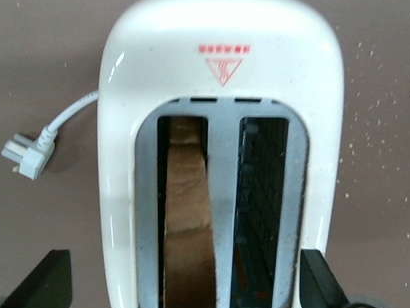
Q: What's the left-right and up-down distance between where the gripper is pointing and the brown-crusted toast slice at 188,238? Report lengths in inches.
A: right 0.1, up 0.6
